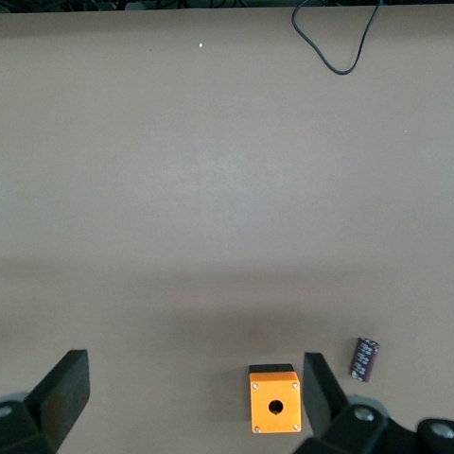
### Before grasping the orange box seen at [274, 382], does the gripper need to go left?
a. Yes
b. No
b

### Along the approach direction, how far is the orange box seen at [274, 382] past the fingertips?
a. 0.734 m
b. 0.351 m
b

